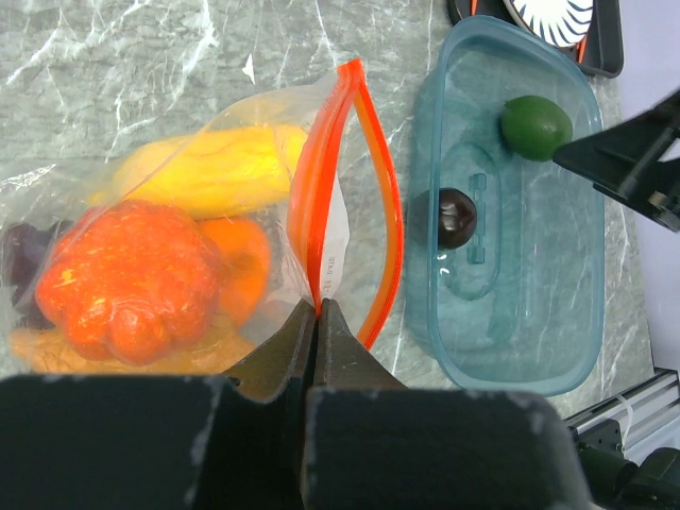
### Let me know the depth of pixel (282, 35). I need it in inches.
Looks like 14.9 inches.

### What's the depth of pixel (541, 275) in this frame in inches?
It's roughly 20.8 inches from the lens.

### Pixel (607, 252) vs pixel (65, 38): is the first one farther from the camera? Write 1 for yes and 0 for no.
1

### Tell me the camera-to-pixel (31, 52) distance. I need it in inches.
It's roughly 11.3 inches from the lens.

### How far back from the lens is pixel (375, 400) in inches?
About 1.3 inches from the camera.

